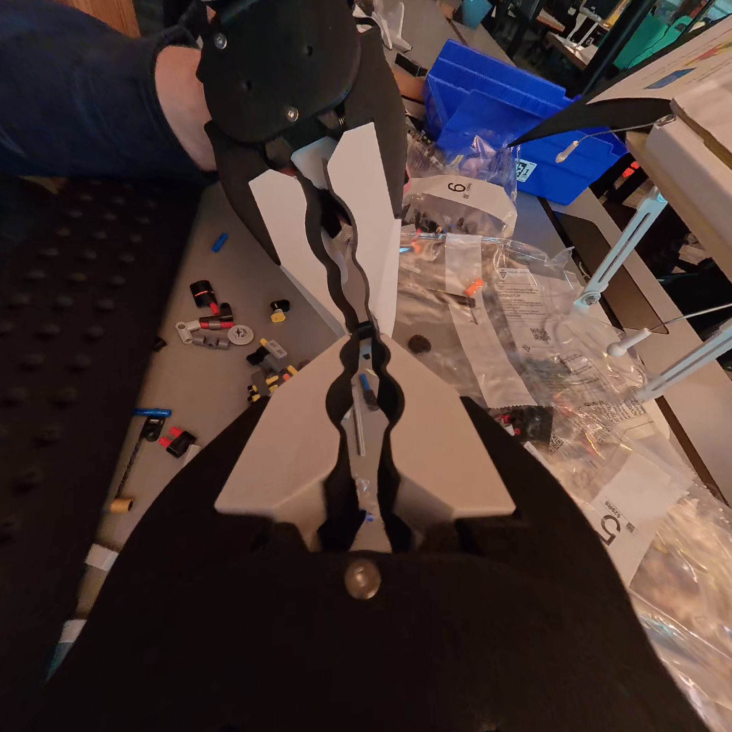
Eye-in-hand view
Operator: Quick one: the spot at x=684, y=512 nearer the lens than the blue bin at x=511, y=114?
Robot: Yes.
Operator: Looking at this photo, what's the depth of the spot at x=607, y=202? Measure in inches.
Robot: 79.5 inches.
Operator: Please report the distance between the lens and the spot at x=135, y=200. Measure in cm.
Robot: 25.7 centimetres.
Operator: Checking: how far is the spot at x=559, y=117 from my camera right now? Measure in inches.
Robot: 15.7 inches.
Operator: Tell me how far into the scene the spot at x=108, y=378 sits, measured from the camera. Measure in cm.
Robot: 18.4 centimetres.
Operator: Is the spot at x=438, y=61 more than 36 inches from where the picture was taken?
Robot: No.
